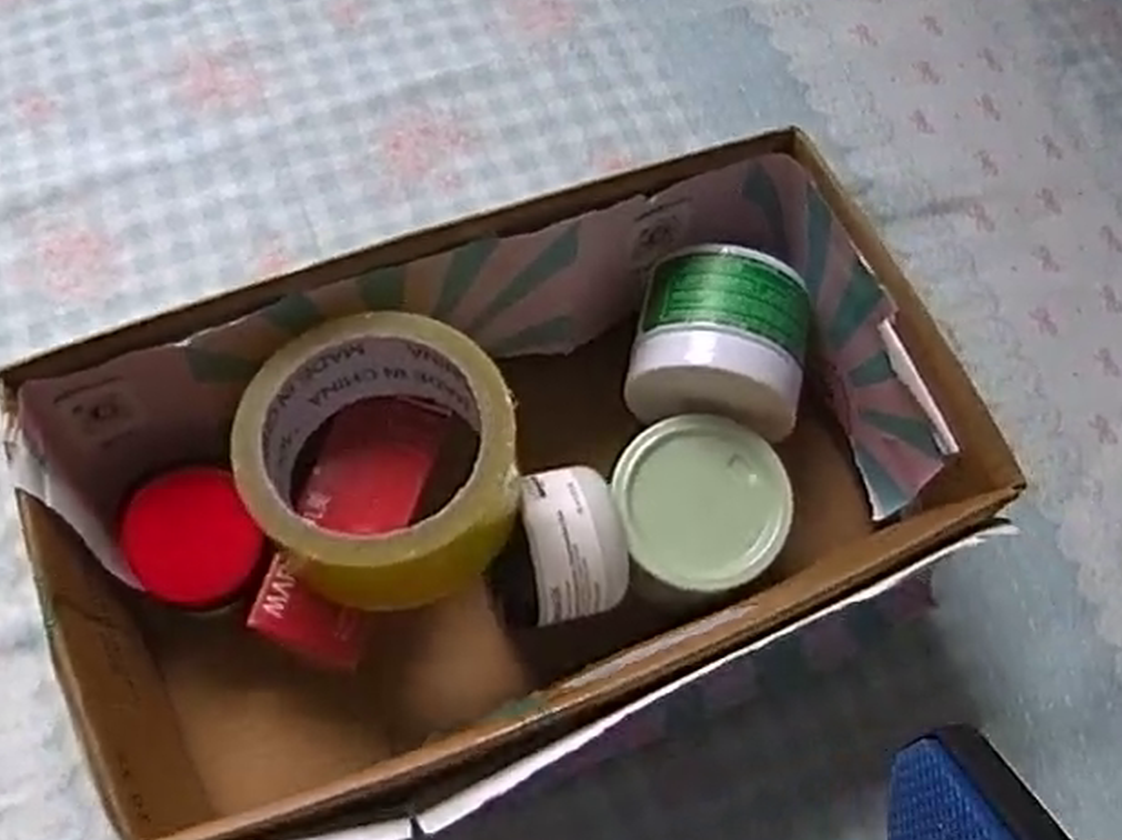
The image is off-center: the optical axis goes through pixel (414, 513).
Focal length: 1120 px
<question>Along the camera axes (x right, y down, z forward), how far is the small white jar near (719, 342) from the camera in each direction? Give signed values in centimetres.</question>
<answer>(10.9, -2.5, 40.1)</answer>
<question>In centimetres, what is the displacement from the camera's optical center to the tape roll? Use the axes x right, y down, z forward.</question>
<answer>(-2.3, -1.8, 39.6)</answer>
